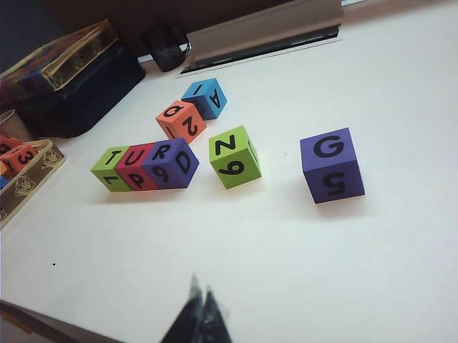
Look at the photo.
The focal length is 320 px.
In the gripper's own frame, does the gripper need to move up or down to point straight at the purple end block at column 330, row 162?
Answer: down
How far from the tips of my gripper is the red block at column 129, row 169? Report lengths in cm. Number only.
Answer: 39.3
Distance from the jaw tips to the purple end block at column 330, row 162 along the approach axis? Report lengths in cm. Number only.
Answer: 20.7
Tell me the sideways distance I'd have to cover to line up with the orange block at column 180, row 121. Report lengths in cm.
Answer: 8.3 left
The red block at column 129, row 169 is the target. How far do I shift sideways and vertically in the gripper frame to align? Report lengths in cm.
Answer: 14.4 left, 15.9 down
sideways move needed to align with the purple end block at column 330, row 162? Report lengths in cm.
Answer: 9.7 right
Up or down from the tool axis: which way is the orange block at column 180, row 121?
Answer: down
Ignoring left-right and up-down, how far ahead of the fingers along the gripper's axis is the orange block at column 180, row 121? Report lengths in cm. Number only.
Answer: 41.7
